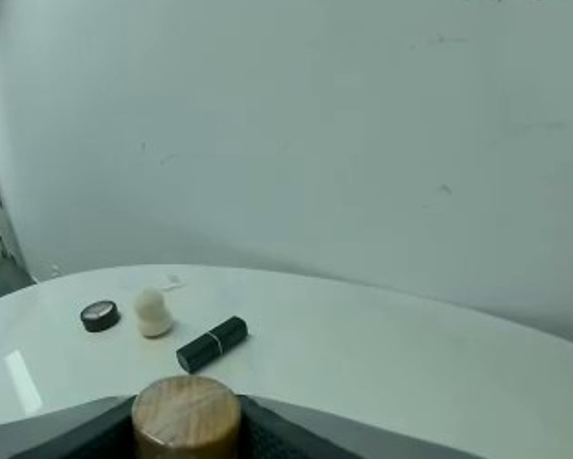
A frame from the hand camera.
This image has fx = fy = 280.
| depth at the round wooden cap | 6.2 cm |
